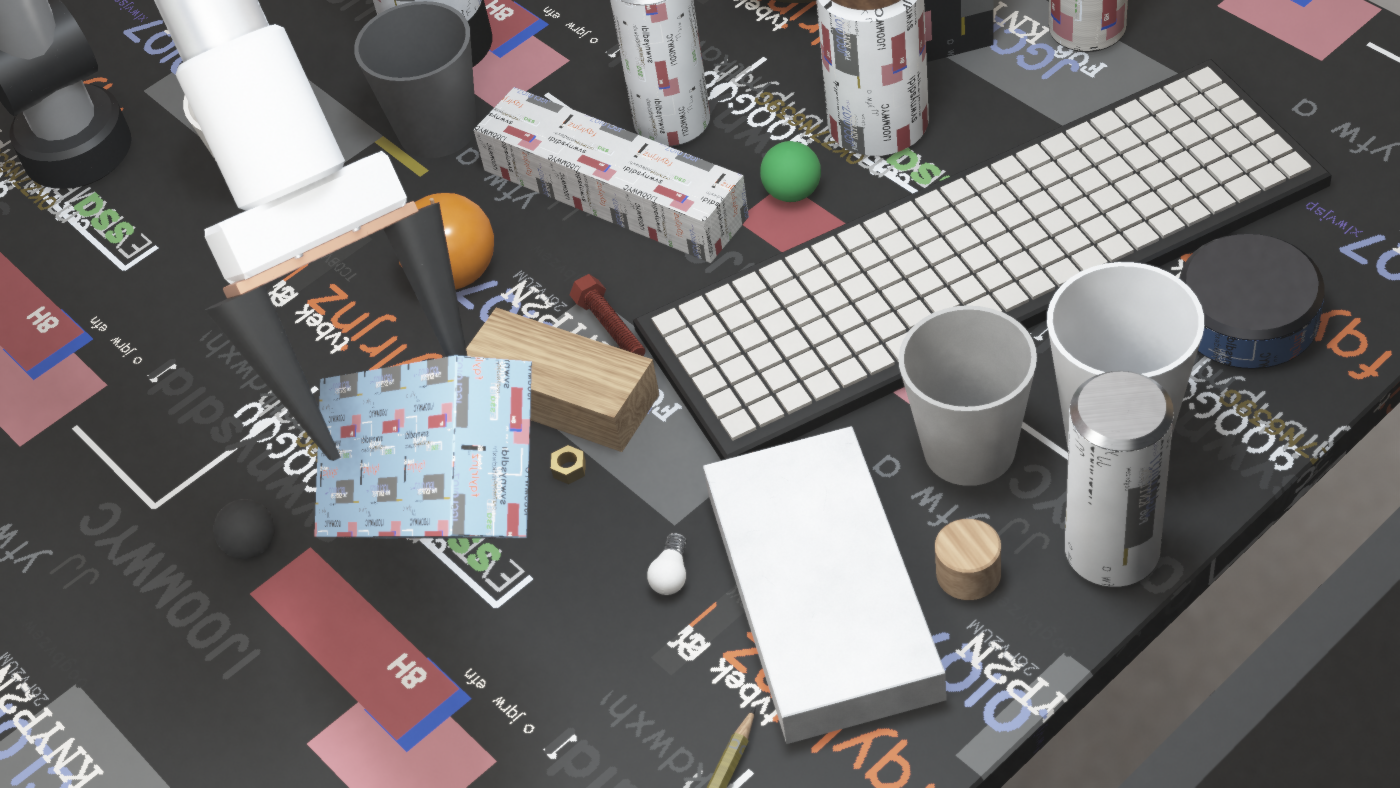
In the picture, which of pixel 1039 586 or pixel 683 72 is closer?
pixel 1039 586

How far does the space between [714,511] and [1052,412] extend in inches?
8.34

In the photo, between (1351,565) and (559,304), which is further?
(559,304)

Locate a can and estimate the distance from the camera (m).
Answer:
[1255,299], 1.265 m

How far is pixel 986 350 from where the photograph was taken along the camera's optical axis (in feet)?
4.058

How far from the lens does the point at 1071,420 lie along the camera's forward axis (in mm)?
1106

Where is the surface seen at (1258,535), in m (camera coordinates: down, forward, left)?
(0.082, 1.230, -0.323)

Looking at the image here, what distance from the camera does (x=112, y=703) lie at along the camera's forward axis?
1.218 meters

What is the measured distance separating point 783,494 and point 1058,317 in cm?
18.5

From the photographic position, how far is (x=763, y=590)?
1.181 meters

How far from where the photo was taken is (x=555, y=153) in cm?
140.3

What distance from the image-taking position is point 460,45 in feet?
4.768

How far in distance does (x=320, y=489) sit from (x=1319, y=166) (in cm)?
66.4

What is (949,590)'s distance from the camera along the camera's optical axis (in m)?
1.195

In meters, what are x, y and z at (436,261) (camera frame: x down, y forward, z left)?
(-0.068, 1.085, 0.134)

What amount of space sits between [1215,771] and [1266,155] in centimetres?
67.5

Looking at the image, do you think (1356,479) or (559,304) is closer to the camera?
(559,304)

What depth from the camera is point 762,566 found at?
1.191 m
